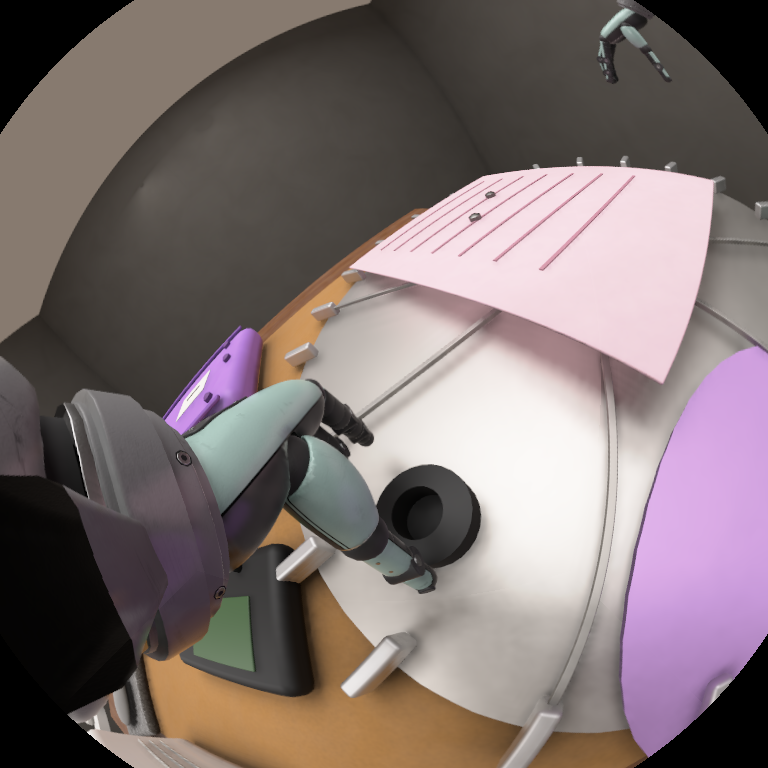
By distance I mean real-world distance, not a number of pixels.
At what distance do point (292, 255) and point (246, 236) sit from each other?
19.25 inches

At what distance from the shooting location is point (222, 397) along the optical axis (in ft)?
1.319

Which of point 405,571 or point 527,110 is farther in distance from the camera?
point 527,110

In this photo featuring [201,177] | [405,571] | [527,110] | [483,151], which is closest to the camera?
[405,571]

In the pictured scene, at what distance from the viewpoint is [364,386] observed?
12.42 inches

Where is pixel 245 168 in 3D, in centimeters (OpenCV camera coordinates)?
(-121.9, -189.6, 168.9)

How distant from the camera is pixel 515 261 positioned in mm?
230

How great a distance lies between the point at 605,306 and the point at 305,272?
2.684 metres

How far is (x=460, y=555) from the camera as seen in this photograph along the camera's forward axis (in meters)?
0.144

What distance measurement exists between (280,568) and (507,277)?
0.324 metres

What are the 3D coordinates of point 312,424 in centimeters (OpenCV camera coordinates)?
(-2.9, 1.6, 10.8)

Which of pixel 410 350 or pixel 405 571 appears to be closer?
pixel 405 571

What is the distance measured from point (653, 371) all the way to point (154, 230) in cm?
310.0

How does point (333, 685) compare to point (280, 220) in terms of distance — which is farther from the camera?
point (280, 220)

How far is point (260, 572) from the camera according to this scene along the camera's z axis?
7.38 inches

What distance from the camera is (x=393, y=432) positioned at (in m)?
0.250

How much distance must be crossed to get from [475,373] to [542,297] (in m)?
0.090

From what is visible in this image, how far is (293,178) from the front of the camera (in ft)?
6.226

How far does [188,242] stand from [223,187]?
1.962 ft

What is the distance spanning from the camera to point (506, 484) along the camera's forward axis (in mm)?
165

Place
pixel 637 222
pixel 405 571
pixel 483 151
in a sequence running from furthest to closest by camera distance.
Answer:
pixel 483 151
pixel 637 222
pixel 405 571

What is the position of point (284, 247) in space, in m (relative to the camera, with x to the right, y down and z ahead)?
(-0.927, -1.272, 2.244)

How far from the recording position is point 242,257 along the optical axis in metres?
2.152
